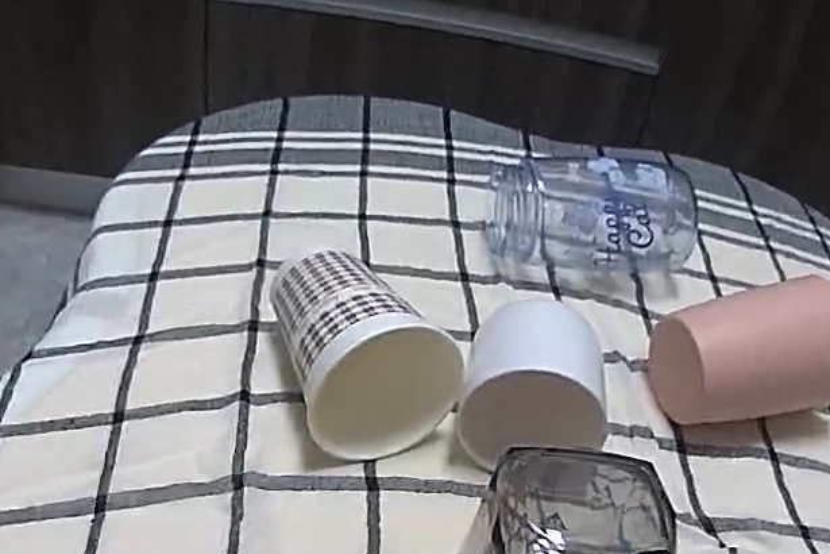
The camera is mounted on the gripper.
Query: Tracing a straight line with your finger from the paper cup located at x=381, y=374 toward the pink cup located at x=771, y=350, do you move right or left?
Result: right
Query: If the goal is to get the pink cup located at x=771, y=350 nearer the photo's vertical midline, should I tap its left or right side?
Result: right
